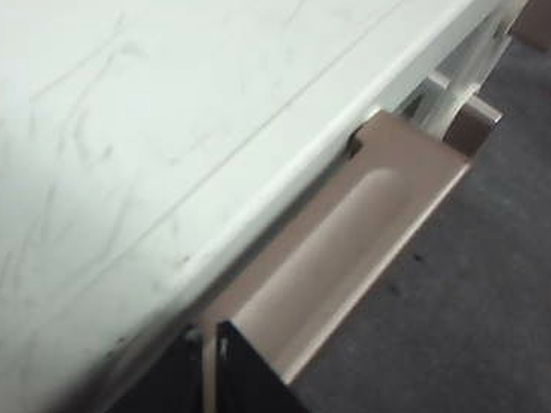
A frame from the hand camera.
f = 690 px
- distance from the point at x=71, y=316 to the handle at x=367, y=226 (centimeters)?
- 7.0 centimeters
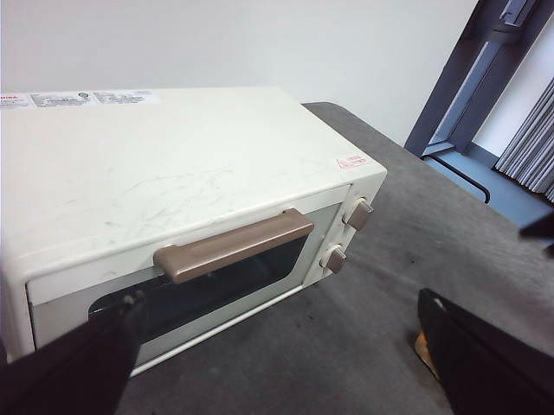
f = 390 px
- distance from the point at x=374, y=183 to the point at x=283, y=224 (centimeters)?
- 15.7 centimeters
